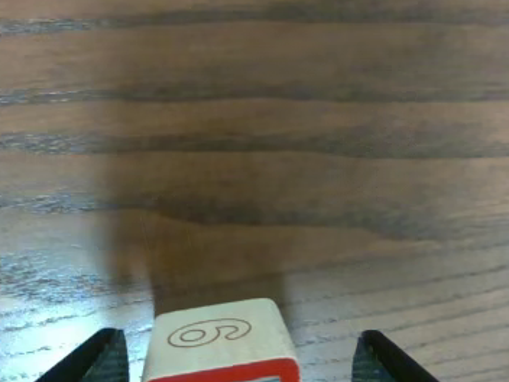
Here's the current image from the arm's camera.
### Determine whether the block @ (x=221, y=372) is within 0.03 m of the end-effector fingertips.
yes

